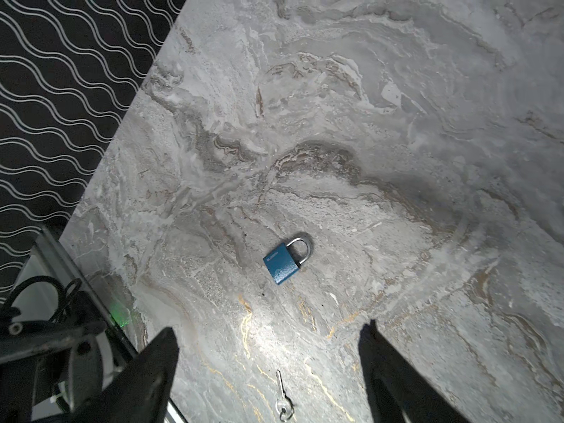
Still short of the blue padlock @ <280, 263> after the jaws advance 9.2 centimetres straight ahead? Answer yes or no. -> Yes.
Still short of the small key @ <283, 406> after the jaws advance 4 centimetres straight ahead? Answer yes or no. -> Yes.
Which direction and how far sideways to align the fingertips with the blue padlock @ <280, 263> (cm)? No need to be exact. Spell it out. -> Two centimetres to the right.
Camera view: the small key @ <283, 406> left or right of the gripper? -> Right.
